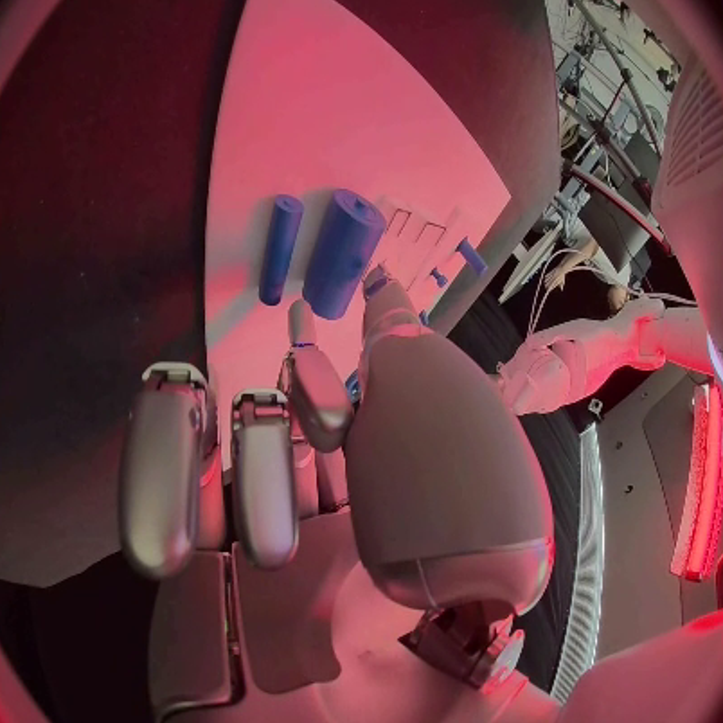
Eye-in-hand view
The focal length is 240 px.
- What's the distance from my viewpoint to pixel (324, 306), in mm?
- Looks like 145 mm.
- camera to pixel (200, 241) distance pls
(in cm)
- About 9.4 cm from the camera.
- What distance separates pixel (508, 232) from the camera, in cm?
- The camera is 42.7 cm from pixel (508, 232).
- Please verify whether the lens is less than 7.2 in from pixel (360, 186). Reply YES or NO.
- YES
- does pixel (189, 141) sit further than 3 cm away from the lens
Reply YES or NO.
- YES
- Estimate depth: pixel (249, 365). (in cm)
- 18.3 cm from the camera.
